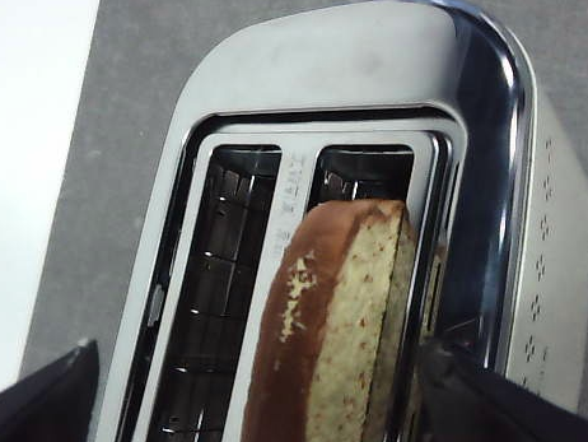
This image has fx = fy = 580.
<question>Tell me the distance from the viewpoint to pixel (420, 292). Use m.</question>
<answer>0.179 m.</answer>
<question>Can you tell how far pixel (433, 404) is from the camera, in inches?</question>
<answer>The depth is 4.8 in.</answer>
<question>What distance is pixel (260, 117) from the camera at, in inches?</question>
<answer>It's roughly 9.3 in from the lens.</answer>
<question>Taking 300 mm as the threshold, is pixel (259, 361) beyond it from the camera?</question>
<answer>nope</answer>
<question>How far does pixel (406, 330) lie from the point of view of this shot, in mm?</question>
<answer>About 178 mm.</answer>
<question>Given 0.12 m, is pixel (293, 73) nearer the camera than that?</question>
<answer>nope</answer>
